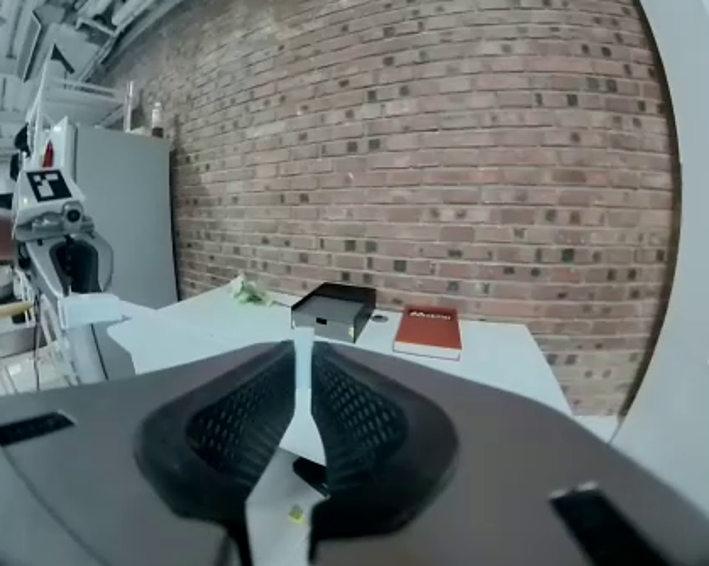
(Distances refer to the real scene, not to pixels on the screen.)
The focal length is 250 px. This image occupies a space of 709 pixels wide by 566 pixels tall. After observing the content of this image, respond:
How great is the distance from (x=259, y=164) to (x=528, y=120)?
39.33 inches

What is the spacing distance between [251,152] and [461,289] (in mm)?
979

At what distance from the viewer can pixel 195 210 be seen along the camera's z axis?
1129mm

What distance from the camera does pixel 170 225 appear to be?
1.13 metres

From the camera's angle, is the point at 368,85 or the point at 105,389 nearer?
the point at 105,389

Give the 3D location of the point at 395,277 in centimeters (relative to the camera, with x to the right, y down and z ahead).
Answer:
(14.1, -1.6, 90.5)

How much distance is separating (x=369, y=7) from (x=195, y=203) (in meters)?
1.22

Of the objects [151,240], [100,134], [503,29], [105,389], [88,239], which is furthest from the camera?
[151,240]

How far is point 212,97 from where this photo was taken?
2.950 feet

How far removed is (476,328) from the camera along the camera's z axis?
0.81 metres

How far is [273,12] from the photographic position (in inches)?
26.78

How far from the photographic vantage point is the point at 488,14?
51.5 cm

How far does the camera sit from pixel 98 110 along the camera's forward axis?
957mm

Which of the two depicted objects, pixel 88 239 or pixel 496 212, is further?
pixel 496 212

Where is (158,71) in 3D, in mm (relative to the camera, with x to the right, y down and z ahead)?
(-1225, -1294, 951)

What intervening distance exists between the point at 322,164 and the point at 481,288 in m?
0.69

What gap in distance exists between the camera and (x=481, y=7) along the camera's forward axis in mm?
510

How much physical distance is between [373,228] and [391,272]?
0.17 meters

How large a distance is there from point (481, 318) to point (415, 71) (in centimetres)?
84.6

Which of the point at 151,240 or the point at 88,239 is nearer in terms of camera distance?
the point at 88,239

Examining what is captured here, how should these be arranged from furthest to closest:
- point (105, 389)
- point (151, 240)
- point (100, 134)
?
point (151, 240) > point (100, 134) > point (105, 389)

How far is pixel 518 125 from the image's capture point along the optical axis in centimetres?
63.2

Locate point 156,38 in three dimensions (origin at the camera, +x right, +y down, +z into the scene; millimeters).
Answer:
(-1302, -1600, 876)
